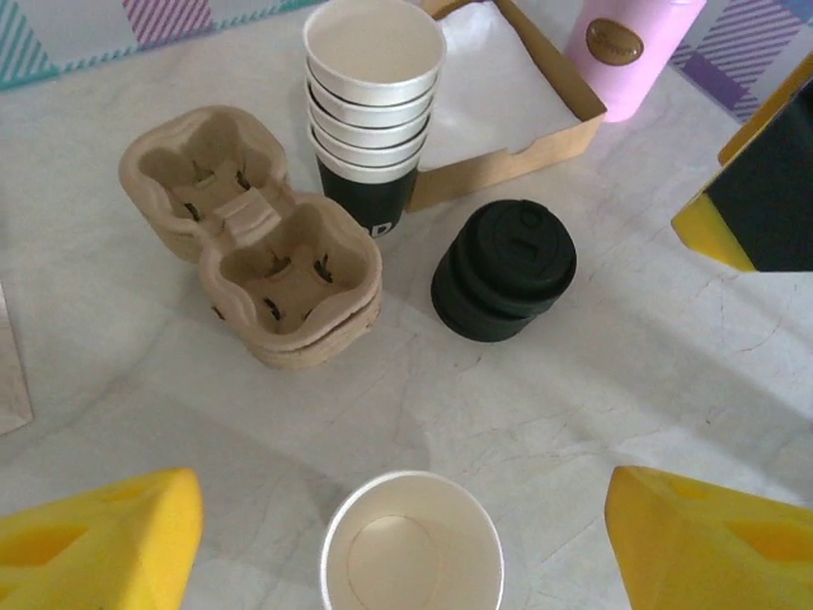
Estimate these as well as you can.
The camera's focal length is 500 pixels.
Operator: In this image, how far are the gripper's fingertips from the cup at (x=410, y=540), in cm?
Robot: ~27.5 cm.
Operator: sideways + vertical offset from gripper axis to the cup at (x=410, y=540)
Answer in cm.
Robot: 0.8 cm right and 21.9 cm down.
